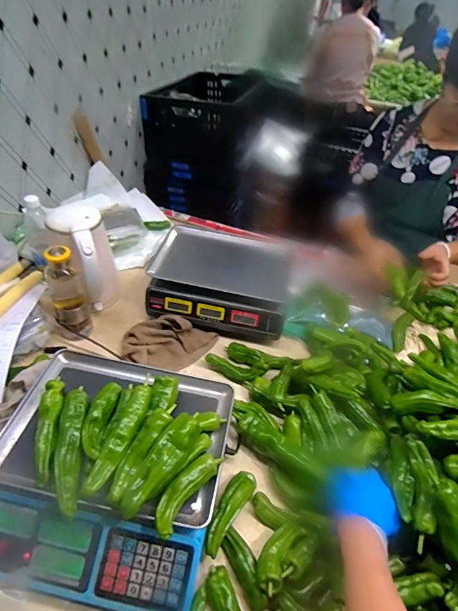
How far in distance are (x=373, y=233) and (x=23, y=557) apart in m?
1.135

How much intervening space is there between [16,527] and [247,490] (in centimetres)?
34.4

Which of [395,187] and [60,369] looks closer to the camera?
[60,369]

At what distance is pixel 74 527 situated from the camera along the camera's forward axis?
503mm

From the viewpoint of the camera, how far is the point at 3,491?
51.2 centimetres

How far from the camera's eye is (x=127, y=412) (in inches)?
21.44

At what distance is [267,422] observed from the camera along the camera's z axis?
2.181 feet

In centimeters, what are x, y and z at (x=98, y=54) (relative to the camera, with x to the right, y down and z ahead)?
(-39.4, -75.8, 107.2)

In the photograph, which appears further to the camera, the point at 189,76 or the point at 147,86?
the point at 189,76

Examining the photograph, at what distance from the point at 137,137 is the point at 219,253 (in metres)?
0.773

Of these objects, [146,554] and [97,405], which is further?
[97,405]

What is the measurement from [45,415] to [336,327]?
0.674m

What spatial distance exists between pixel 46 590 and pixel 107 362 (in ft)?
1.107

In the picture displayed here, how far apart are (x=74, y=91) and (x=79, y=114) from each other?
2.37 inches

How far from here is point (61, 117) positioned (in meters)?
1.050

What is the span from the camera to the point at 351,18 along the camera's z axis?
2.071 metres

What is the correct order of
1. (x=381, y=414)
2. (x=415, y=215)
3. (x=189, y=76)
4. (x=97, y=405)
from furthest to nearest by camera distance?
(x=189, y=76) → (x=415, y=215) → (x=381, y=414) → (x=97, y=405)

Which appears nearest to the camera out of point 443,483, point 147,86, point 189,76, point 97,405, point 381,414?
point 443,483

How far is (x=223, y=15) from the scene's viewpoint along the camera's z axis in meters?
1.872

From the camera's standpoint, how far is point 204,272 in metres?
1.031

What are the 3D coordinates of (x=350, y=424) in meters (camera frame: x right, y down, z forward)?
(0.226, 0.221, 0.663)

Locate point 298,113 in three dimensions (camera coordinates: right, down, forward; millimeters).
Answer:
(427, -1183, 2187)

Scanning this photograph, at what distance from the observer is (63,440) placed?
52.7 cm
